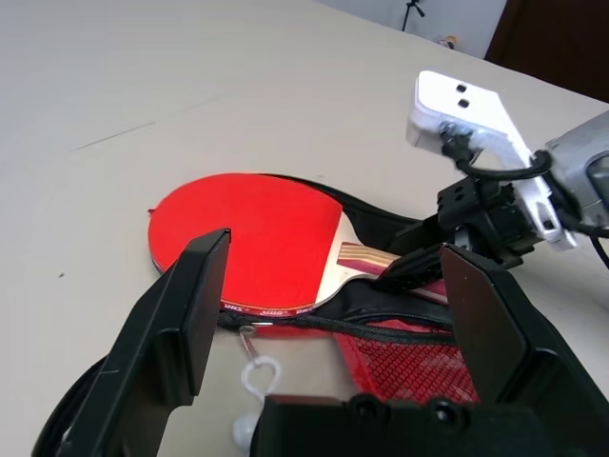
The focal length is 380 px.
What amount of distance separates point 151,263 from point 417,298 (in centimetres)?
21.8

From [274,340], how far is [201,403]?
65 mm

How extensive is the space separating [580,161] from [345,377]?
198 millimetres

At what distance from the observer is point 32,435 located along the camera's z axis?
0.219 meters

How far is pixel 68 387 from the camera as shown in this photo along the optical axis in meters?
0.237

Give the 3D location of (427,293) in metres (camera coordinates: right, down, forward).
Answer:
(0.097, 0.050, 0.294)

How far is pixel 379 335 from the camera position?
0.264 meters

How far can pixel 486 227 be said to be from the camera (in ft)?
0.781

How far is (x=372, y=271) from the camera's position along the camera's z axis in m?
0.298

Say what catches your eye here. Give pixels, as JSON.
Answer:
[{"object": "round red-faced ping-pong paddle", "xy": [249, 238]}]

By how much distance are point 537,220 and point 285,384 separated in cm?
19.1

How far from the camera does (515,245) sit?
0.775 ft

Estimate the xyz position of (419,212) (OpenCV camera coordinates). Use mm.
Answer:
(114, -18, 372)

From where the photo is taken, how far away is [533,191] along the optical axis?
0.220 metres

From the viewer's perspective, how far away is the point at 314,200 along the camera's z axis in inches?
13.92
